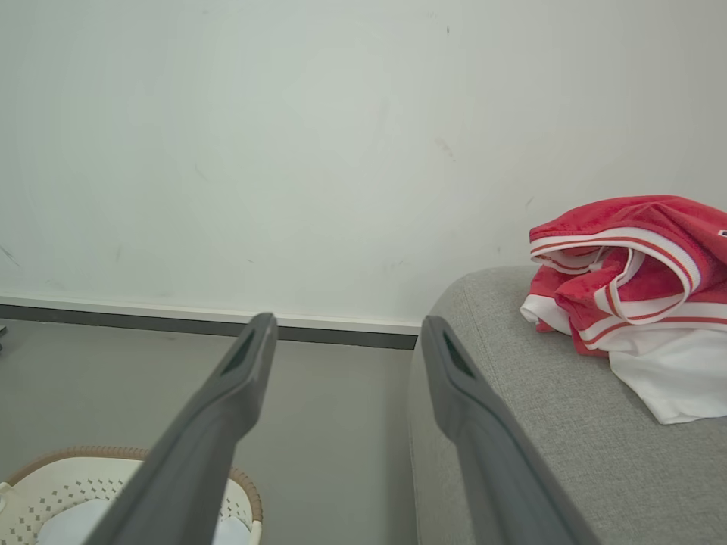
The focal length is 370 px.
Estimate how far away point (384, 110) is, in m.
0.58
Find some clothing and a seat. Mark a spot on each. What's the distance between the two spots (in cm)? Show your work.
Clothing: at (672, 288), depth ≈ 24.7 cm
Seat: at (551, 446), depth ≈ 24.5 cm
Difference in the image plane ≈ 13.8 cm
Depth difference = 24.7 - 24.5 = 0.2 cm
Straight-line distance = sqrt(difference in the image plane^2 + depth difference^2) = sqrt(13.8^2 + 0.2^2) = 13.8 cm
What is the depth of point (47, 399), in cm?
68.1
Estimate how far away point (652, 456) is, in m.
0.22
